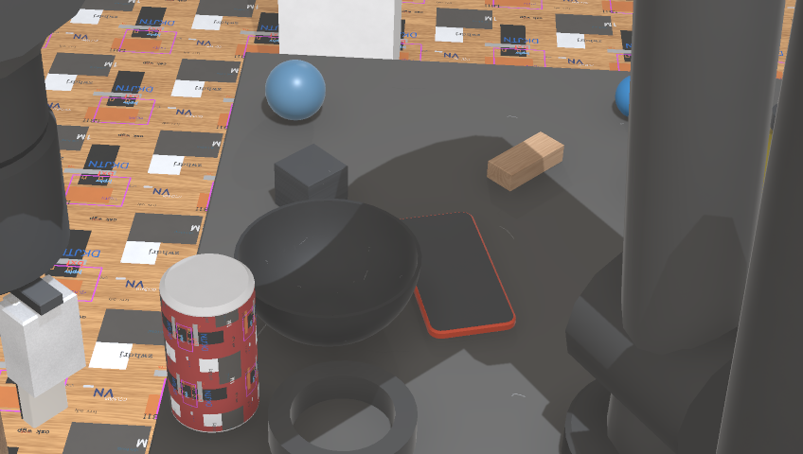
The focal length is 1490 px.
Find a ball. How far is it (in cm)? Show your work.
Pixel: (294, 90)
Endpoints: (265, 89), (325, 89)
Apparent size = 325 - 265 = 60 px
Physical size ~ 5.5 cm
Distance from the camera = focal length * physical size / apparent size = 1490 * 5.5 / 60 = 136.6 cm
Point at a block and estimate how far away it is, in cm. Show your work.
Pixel: (525, 161)
Endpoints: (516, 145), (534, 176)
Apparent size = sqrt((534 - 516)**2 + (176 - 145)**2) = 36 px
Physical size ~ 3.4 cm
Distance from the camera = focal length * physical size / apparent size = 1490 * 3.4 / 36 = 140.7 cm
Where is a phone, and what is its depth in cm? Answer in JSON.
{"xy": [457, 278], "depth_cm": 121.9}
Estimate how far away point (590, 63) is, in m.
3.188
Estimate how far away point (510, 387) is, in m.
1.133
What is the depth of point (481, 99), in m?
1.442
